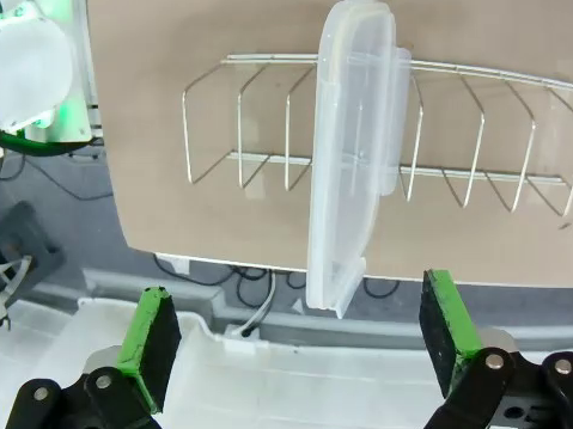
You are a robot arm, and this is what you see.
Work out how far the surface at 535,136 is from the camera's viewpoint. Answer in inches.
About 12.7 inches from the camera.

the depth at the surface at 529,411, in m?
Depth: 0.086 meters.

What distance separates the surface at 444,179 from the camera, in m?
Roughly 0.360 meters from the viewpoint.

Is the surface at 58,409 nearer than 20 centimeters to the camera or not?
Yes.

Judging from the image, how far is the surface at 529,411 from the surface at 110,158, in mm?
Roughly 428 millimeters in a straight line.

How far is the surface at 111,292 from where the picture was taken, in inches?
Approximately 75.8 inches.

